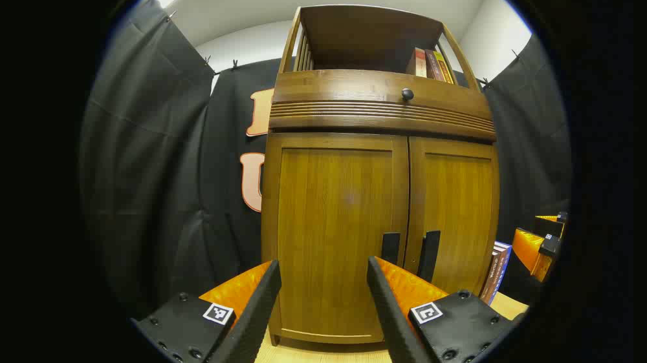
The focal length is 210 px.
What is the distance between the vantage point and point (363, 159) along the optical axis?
1.179ft

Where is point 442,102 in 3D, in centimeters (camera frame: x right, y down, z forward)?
(25.3, -18.7, 35.6)

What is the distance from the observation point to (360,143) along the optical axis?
14.04 inches

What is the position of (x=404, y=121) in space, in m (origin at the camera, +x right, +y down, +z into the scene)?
(0.151, -0.127, 0.350)

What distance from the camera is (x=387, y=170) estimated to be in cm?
35.8

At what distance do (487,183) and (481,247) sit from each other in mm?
169

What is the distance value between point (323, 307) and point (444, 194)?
0.370 meters

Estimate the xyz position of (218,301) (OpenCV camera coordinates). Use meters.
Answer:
(-0.055, 0.073, 0.081)

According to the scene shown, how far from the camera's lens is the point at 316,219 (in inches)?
14.35

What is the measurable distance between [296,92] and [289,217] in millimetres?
273

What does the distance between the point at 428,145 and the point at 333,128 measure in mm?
193

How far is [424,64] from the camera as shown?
0.570 meters

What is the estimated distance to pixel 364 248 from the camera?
35.9cm

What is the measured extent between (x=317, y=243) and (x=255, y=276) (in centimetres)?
25.3

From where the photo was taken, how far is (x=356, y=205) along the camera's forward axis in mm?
360

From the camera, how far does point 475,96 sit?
0.363 meters

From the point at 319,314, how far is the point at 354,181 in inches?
13.46

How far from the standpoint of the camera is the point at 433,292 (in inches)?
3.44
